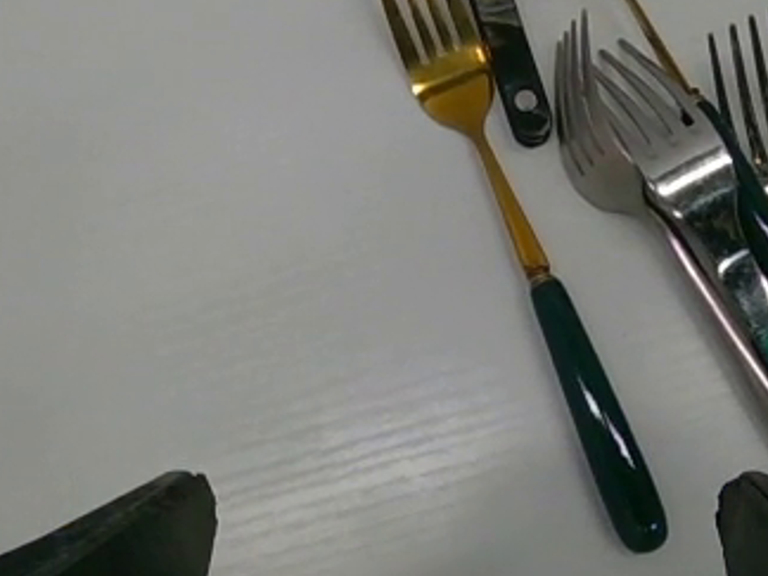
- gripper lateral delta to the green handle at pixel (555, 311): 2.1 cm to the right
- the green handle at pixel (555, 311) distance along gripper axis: 9.9 cm
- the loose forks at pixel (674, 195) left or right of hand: right
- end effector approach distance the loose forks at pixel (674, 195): 12.4 cm
